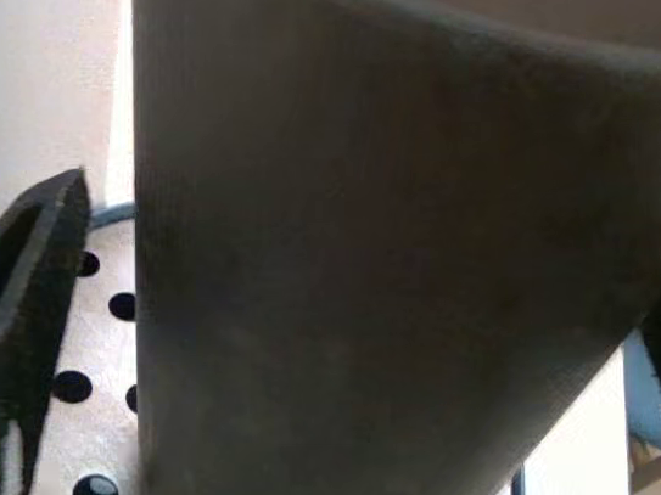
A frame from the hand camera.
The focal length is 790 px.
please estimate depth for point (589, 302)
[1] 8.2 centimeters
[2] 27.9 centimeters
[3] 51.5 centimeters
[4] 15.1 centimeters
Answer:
1
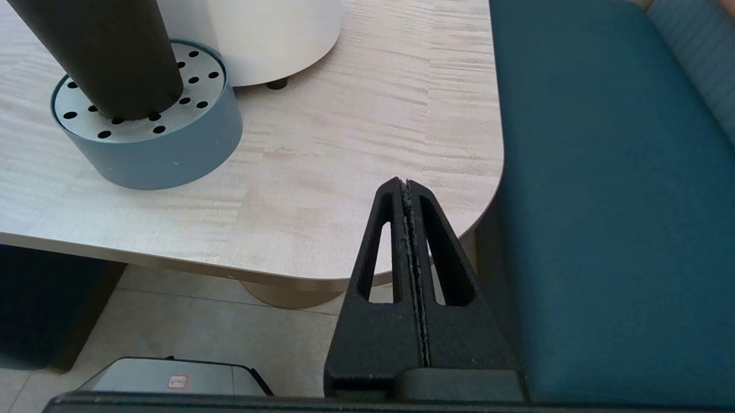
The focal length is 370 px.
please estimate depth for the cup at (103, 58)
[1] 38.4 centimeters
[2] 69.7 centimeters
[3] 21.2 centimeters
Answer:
3
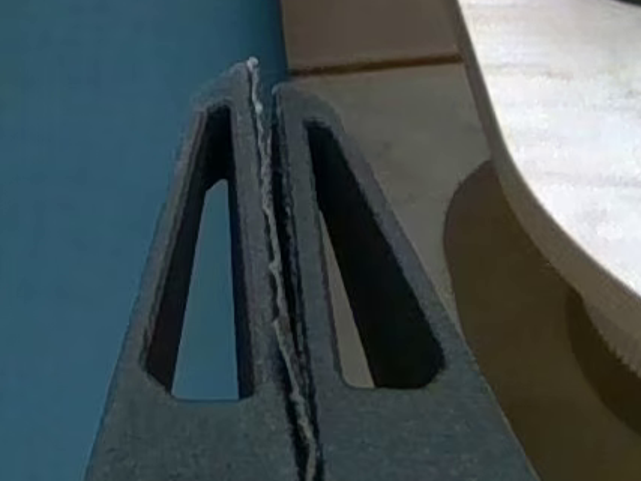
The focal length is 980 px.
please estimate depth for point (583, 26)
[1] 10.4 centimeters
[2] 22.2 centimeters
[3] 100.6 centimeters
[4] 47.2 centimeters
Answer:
4
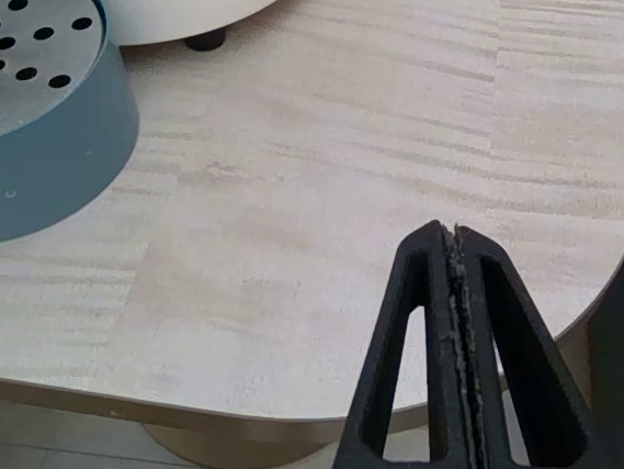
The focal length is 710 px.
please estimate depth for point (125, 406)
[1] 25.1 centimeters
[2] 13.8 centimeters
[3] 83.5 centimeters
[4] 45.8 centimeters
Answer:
1
